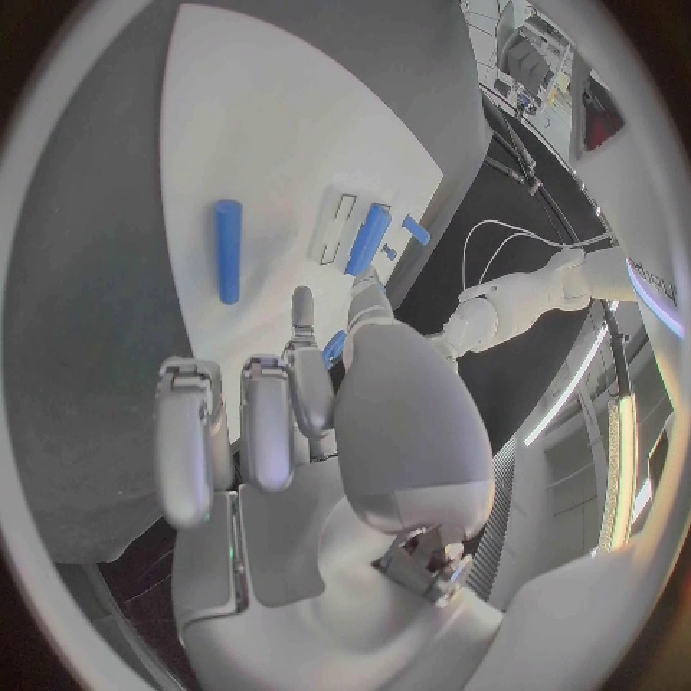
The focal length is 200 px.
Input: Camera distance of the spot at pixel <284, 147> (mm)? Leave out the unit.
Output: 85
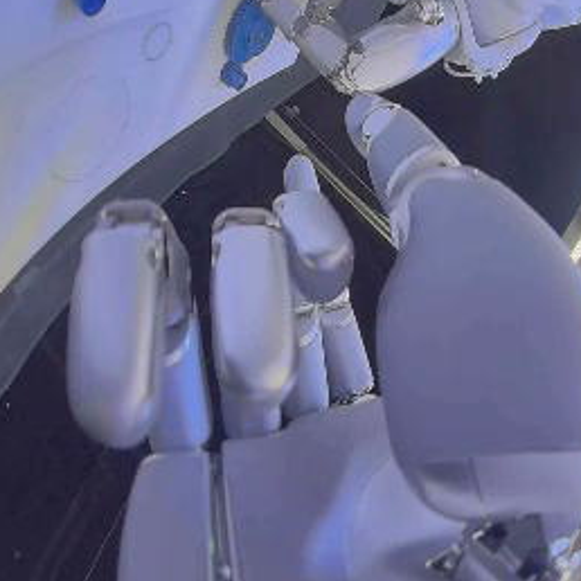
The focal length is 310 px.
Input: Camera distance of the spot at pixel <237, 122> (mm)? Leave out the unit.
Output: 377
